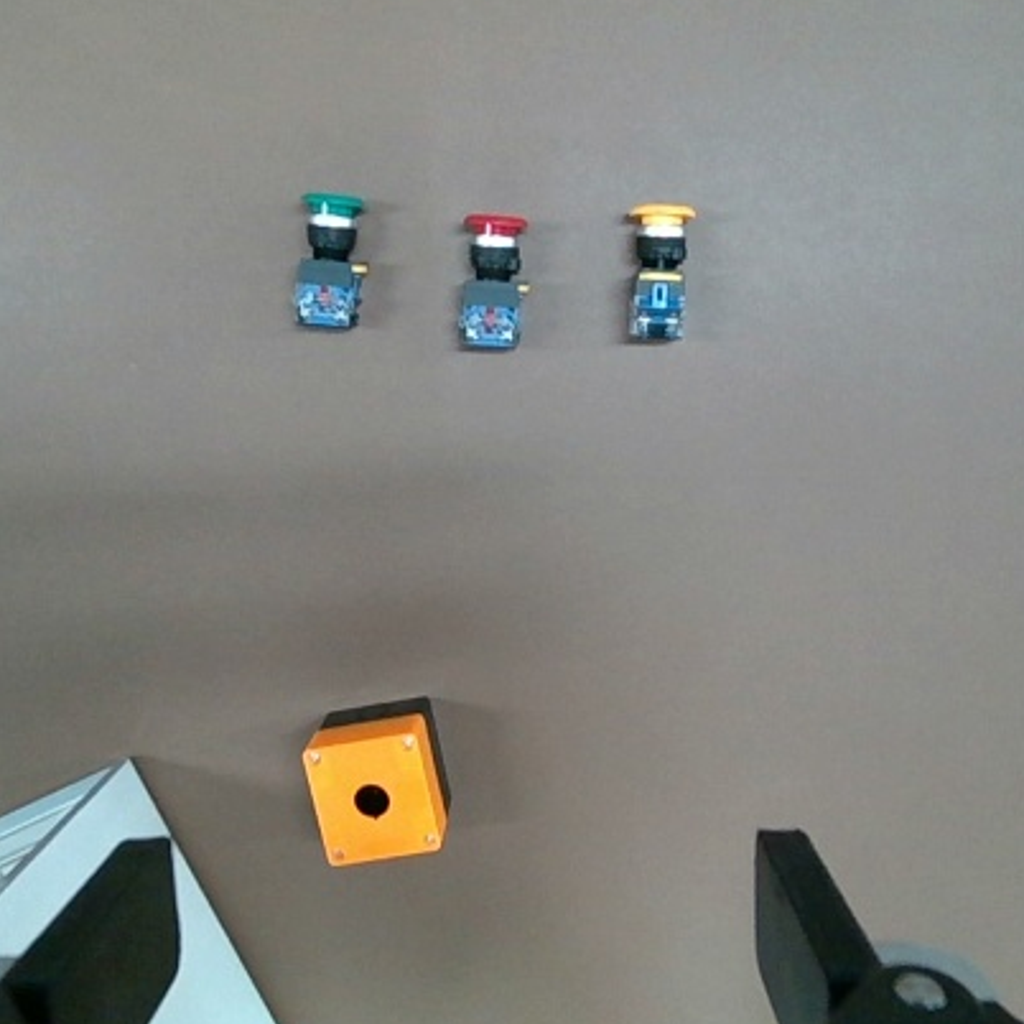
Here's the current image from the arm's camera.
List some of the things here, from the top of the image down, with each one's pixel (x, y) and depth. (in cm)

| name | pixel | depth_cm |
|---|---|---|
| small blue toy figure | [327, 294] | 58.1 |
| small blue toy figure | [658, 299] | 57.6 |
| small blue toy figure | [490, 299] | 58.5 |
| orange box | [375, 775] | 60.5 |

